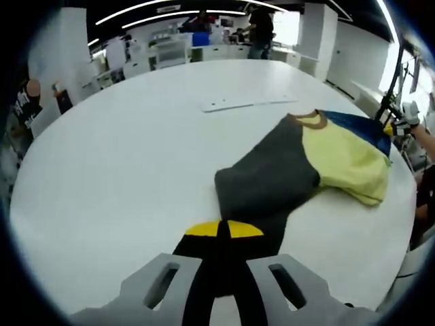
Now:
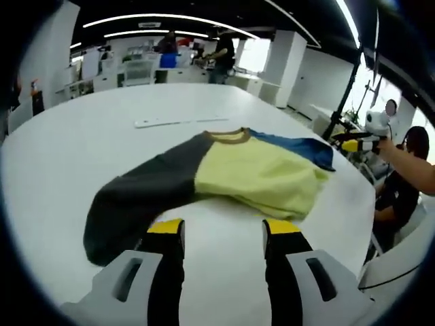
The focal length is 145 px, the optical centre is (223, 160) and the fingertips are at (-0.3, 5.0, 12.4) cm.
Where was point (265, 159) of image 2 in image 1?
[347, 146]
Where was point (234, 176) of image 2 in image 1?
[334, 166]
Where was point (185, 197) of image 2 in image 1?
[311, 191]
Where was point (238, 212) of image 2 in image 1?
[345, 203]
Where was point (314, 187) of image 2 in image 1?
[386, 175]
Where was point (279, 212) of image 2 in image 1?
[369, 200]
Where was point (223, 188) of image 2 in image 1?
[336, 180]
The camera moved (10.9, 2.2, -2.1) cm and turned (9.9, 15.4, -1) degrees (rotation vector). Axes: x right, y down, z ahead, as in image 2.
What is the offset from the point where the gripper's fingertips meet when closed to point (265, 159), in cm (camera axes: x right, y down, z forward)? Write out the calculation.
Same point in image 1: (347, 146)
Lens distortion: too large to triangulate
Estimated depth ≈ 32.1 cm
Right of the camera ≈ 9.6 cm
Down from the camera ≈ -0.2 cm
From the fingertips = (right, down, depth) − fingertips = (9.6, -0.2, 32.1) − (-0.3, 5.0, 12.4) = (9.9, -5.2, 19.7) cm
Between the fingers? no
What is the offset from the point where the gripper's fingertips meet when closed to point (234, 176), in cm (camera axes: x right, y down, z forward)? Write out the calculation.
Same point in image 1: (334, 166)
Lens distortion: too large to triangulate
Estimated depth ≈ 25.4 cm
Right of the camera ≈ 2.1 cm
Down from the camera ≈ 2.7 cm
From the fingertips = (right, down, depth) − fingertips = (2.1, 2.7, 25.4) − (-0.3, 5.0, 12.4) = (2.4, -2.3, 13.0) cm
Between the fingers? no
